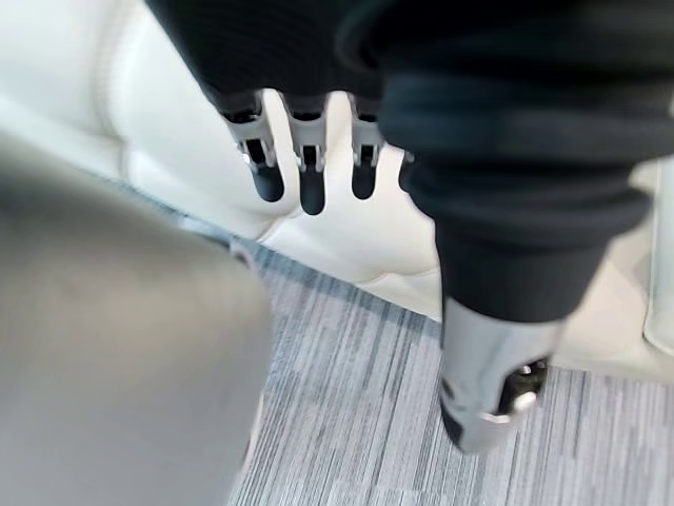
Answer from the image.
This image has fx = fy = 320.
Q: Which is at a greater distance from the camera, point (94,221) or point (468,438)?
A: Point (94,221).
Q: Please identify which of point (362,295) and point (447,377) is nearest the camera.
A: Point (447,377).
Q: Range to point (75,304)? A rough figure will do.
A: ~147 millimeters.
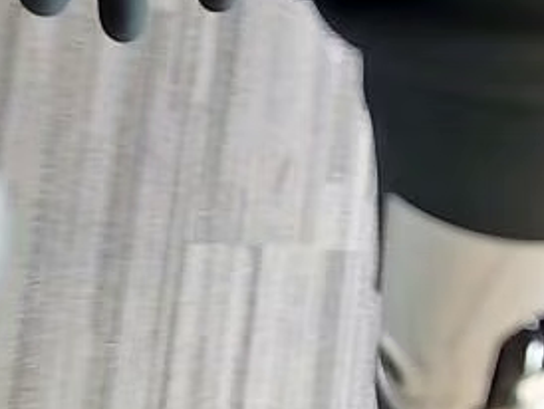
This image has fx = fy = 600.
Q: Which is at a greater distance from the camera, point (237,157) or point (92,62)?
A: Point (237,157).
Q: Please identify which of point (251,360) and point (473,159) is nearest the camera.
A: Point (473,159).
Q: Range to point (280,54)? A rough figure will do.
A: ~716 millimeters.
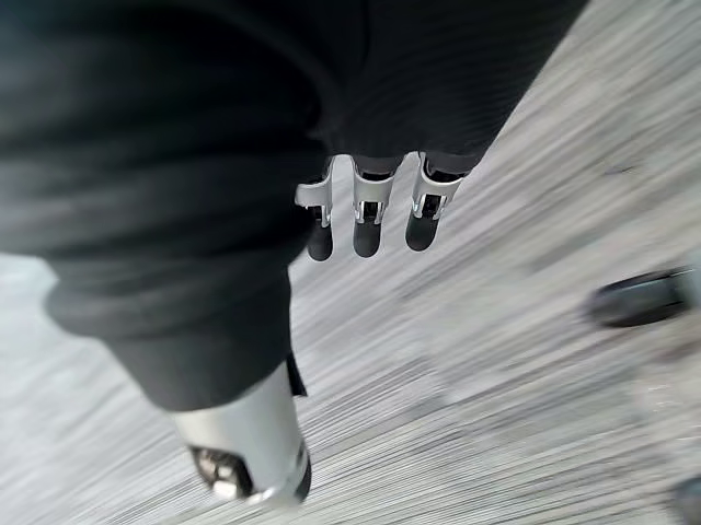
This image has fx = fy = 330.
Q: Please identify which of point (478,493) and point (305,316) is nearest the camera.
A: Point (478,493).
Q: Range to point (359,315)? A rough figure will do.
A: ~745 millimeters.
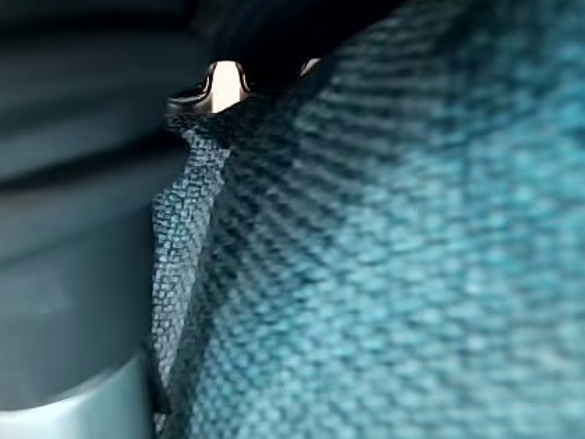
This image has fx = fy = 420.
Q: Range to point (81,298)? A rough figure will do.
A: ~57 millimeters.
